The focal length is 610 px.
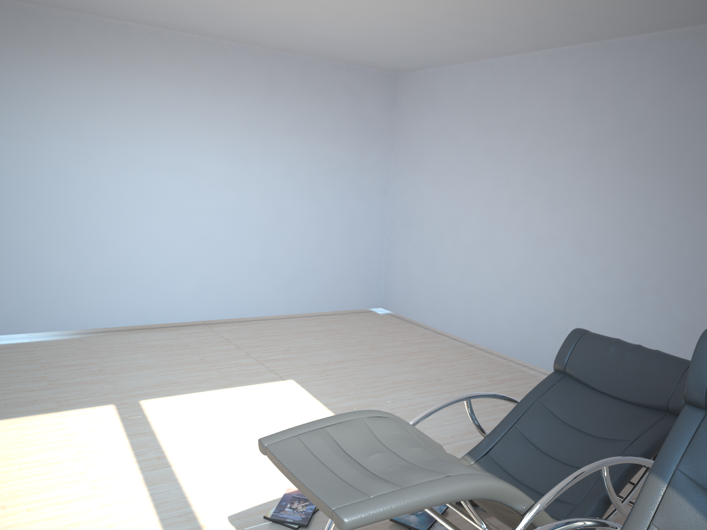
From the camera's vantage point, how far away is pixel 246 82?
6.36 metres

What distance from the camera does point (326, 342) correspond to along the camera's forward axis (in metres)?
6.18

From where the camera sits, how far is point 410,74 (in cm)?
721

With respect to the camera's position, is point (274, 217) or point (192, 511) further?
point (274, 217)

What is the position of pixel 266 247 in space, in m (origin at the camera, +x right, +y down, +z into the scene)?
(-0.96, -0.20, 6.80)

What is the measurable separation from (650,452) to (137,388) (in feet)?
11.4

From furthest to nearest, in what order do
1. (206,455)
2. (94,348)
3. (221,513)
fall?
(94,348), (206,455), (221,513)

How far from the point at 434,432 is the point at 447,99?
12.8 ft

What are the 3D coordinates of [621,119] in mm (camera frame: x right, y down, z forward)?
(2168, -1183, 4962)

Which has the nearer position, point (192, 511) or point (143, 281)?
point (192, 511)

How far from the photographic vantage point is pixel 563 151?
17.8ft

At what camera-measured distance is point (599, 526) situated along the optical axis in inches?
79.1

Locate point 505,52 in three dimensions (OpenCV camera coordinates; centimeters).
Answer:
(144, -201, 578)

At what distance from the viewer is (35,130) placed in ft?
17.7

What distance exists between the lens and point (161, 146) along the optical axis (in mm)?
6000

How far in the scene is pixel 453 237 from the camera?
6.65 meters

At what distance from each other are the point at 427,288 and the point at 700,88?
3.45 meters

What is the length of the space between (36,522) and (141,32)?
4484 mm

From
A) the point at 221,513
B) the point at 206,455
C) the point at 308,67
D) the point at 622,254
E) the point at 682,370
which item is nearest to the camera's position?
the point at 682,370

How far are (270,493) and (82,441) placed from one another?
4.18ft

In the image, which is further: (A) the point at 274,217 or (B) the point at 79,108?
(A) the point at 274,217

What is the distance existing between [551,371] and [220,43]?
178 inches

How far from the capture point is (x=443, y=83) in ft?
22.1
